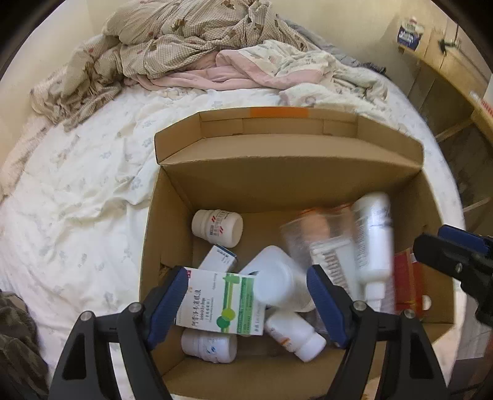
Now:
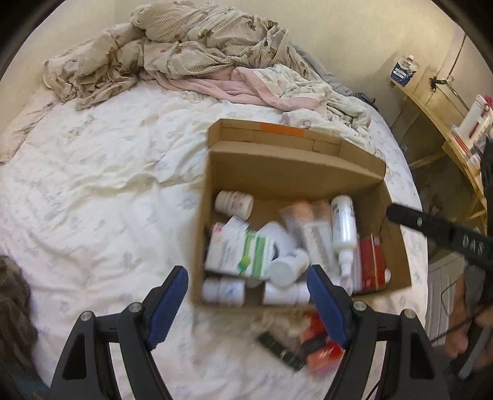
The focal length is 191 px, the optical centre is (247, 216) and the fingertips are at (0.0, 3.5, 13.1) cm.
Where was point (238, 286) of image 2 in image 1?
[221, 342]
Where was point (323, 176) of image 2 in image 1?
[338, 172]
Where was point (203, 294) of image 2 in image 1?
[183, 347]
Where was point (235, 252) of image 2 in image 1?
[212, 303]
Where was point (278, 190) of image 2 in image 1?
[276, 199]
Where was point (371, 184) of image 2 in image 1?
[406, 176]
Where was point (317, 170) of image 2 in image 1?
[327, 166]
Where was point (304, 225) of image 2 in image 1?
[315, 248]
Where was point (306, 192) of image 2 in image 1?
[318, 196]
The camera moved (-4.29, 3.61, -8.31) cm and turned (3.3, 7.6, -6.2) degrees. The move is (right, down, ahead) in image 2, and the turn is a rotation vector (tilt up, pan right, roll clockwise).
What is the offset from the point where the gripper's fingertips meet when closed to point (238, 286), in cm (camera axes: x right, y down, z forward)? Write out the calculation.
Match in image 1: (221, 342)
Lens distortion: too large to triangulate
Depth by eye ≈ 21.4 cm
Right of the camera ≈ -1.1 cm
Down from the camera ≈ 8.2 cm
Offset = (right, down, depth) − fingertips = (-1.1, 8.2, 21.4) − (0.0, 3.5, 13.1) = (-1.1, 4.7, 8.3) cm
Between the fingers? no
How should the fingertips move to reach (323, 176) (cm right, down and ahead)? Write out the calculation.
Match in image 1: (338, 172)
Lens distortion: too large to triangulate
Depth by eye ≈ 26.1 cm
Right of the camera ≈ 11.1 cm
Down from the camera ≈ -5.9 cm
Offset = (right, down, depth) − fingertips = (11.1, -5.9, 26.1) − (0.0, 3.5, 13.1) = (11.1, -9.4, 13.0) cm
Between the fingers? no
